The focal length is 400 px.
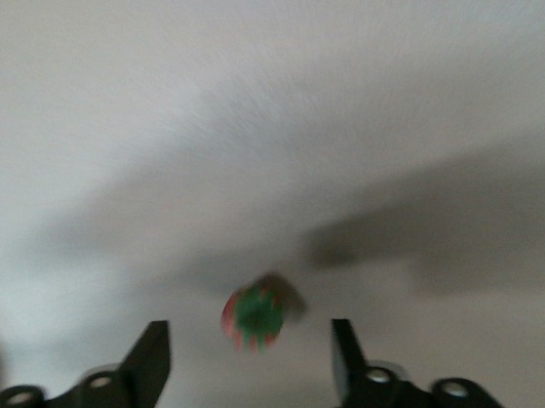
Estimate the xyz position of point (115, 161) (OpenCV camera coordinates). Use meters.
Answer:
(-0.093, -0.025, 0.236)

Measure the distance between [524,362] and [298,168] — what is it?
0.441 ft

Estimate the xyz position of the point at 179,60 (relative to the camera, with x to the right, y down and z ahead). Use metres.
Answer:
(-0.046, -0.070, 0.192)

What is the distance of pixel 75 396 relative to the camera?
0.109m

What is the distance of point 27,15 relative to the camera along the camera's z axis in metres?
0.221

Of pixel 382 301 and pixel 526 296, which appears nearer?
pixel 526 296

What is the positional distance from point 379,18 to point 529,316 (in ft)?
0.456

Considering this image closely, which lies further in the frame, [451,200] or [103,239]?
[103,239]

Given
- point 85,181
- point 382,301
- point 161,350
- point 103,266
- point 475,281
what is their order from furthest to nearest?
point 103,266 → point 85,181 → point 382,301 → point 475,281 → point 161,350

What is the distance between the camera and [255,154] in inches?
7.65

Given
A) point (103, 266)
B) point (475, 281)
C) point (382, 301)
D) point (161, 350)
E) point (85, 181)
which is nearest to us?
point (161, 350)

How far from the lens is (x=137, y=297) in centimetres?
27.7

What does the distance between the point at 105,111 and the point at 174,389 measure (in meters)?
0.206

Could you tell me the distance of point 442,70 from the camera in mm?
146

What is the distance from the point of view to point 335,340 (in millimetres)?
142

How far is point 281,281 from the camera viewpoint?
0.217m

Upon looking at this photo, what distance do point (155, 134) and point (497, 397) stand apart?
0.216 m

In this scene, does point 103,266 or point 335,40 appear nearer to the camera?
point 335,40

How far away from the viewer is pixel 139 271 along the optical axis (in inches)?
10.44

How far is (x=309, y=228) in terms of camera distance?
19.7 cm

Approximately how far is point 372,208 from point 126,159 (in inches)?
5.62

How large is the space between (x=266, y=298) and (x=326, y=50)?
0.123m

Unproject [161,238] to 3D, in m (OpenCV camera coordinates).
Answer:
(-0.068, 0.021, 0.244)
